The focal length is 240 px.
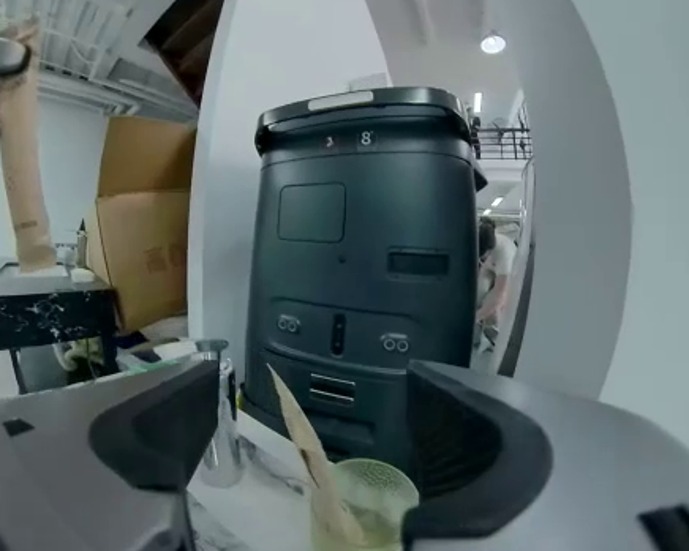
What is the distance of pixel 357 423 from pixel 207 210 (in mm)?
674

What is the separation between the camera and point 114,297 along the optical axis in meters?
0.546

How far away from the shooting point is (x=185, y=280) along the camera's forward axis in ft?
2.543

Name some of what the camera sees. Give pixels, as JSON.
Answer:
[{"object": "chrome faucet", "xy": [218, 431]}, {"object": "paper-wrapped toothbrush", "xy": [302, 449]}, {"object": "pale translucent cup", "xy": [362, 520]}]

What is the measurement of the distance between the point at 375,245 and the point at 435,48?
13.247ft

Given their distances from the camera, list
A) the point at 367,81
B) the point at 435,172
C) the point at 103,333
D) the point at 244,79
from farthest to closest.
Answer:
the point at 367,81 → the point at 244,79 → the point at 103,333 → the point at 435,172

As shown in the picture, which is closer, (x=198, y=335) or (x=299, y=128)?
(x=299, y=128)

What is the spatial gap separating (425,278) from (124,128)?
0.816 meters

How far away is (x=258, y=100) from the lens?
0.671 meters

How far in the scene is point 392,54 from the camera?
270.2 cm

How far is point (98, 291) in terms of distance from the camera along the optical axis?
489mm

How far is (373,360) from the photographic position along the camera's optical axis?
483 millimetres

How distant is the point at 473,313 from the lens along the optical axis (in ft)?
1.620

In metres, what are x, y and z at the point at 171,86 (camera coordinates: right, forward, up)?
(-1.877, 1.727, 2.081)

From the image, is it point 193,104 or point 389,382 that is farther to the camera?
point 193,104

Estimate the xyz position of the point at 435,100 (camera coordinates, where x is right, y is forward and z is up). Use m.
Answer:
(0.173, 0.355, 0.306)

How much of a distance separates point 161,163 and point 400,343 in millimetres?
848

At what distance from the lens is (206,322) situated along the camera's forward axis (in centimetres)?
65.7
